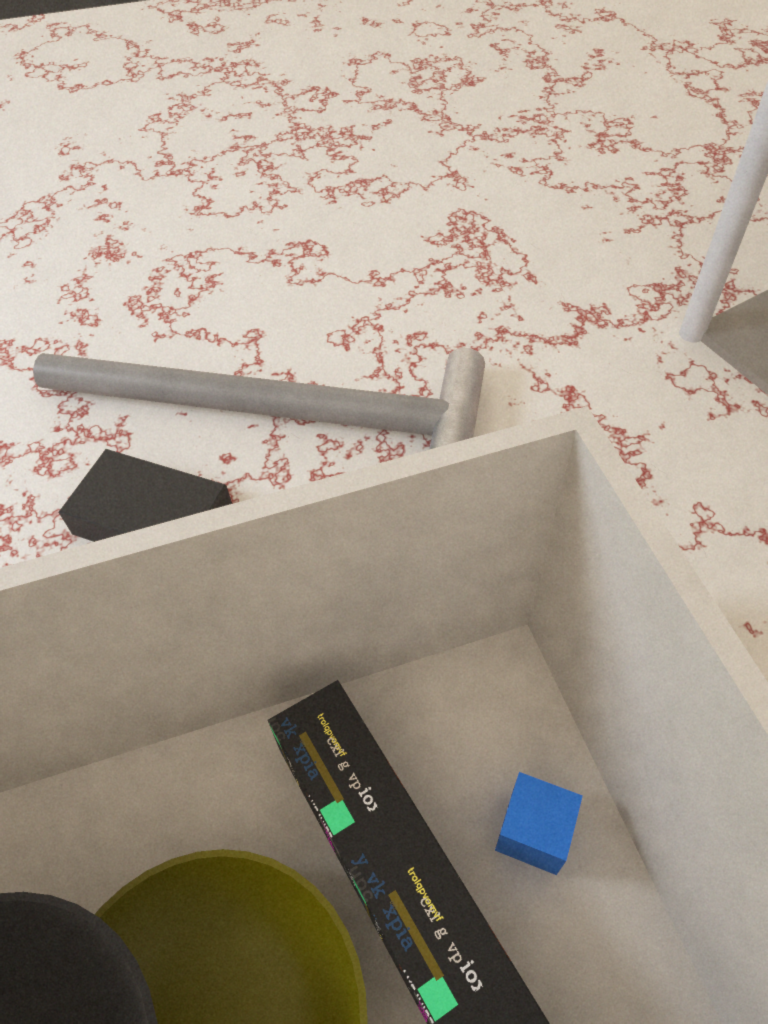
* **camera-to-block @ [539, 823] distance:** 14.3 inches
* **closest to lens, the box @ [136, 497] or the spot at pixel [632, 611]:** The spot at pixel [632, 611]
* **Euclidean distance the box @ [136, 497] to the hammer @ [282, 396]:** 4.6 inches
